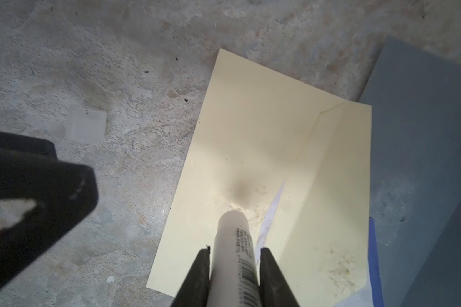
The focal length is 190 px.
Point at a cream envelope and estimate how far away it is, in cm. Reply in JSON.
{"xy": [277, 132], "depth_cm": 15.8}
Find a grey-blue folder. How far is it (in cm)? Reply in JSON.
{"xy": [438, 103], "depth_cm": 14.7}
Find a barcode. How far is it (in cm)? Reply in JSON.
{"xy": [249, 286], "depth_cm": 7.5}
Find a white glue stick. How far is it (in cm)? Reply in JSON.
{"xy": [233, 277], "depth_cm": 8.1}
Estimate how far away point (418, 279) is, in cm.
16.8
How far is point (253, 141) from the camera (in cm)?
16.0
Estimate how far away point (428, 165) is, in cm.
15.4
